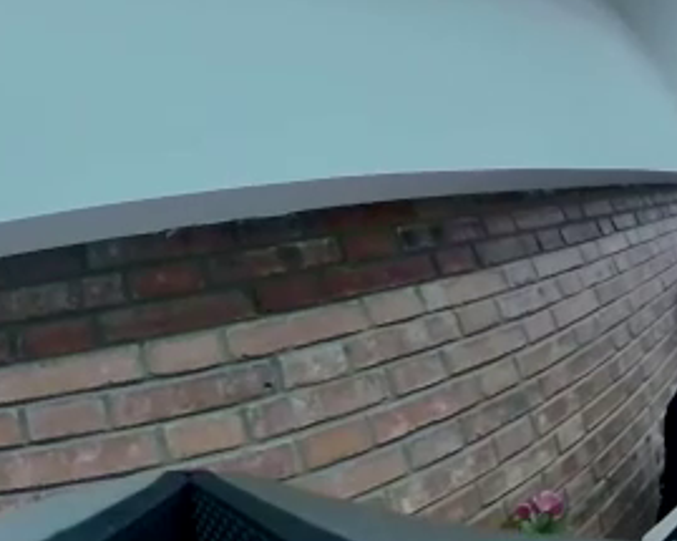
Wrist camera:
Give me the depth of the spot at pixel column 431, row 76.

That's 74.9 cm.

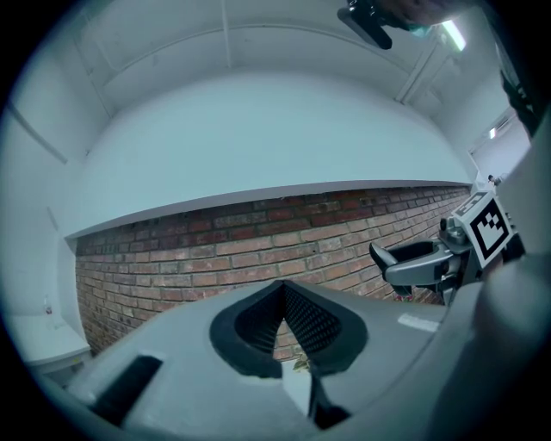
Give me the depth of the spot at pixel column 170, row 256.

That's 47.8 cm.

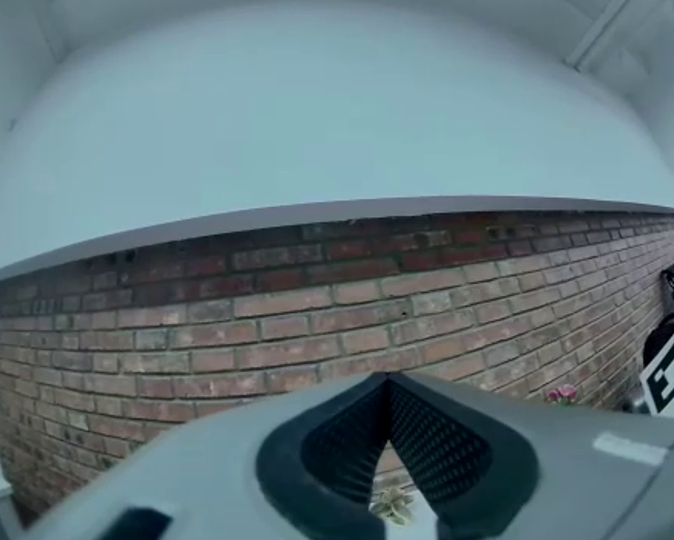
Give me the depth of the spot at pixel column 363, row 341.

That's 52.9 cm.

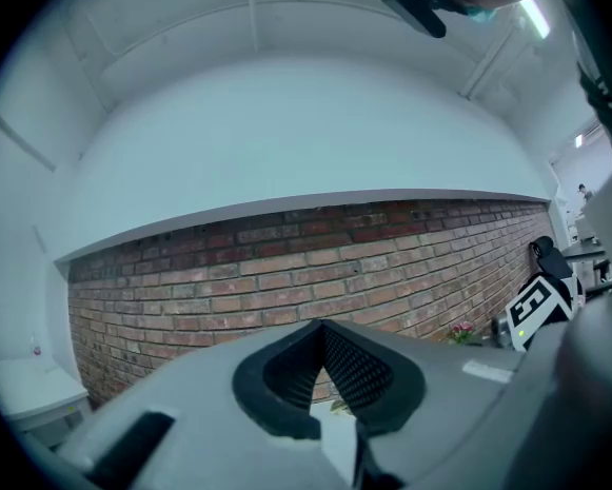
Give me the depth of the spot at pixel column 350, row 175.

That's 48.0 cm.

